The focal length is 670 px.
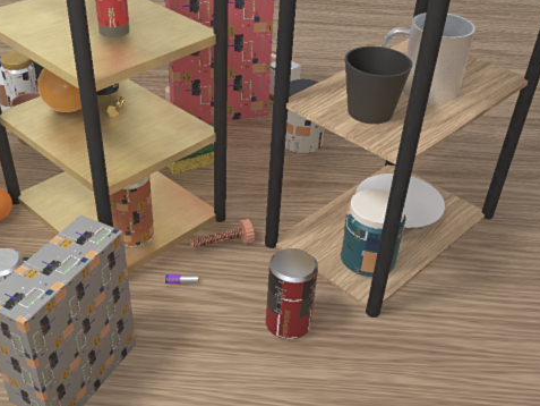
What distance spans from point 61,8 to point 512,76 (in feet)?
2.258

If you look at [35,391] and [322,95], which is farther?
[322,95]

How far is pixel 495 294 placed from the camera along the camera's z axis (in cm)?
104.4

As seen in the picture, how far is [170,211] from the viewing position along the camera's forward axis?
1.141 meters

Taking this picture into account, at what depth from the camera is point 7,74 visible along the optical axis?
4.223ft

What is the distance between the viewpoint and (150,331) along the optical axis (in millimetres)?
947

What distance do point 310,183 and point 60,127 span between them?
1.518ft

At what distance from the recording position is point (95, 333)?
0.816 m

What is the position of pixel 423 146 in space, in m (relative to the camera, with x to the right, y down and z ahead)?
(0.198, -0.072, 0.868)

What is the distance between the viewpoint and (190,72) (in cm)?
131.4

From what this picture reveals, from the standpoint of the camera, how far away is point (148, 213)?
3.424ft

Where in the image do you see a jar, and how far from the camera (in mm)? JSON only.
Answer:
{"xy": [366, 231], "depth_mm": 992}

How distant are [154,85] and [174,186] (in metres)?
0.406

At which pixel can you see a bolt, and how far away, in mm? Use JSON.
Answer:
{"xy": [228, 235], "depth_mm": 1085}

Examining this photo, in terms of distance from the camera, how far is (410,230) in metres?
1.144

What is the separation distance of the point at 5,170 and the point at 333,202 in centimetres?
56.6

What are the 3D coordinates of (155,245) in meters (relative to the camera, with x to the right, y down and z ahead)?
(-0.184, 0.068, 1.071)

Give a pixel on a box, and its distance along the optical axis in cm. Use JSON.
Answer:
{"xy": [242, 42], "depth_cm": 131.1}
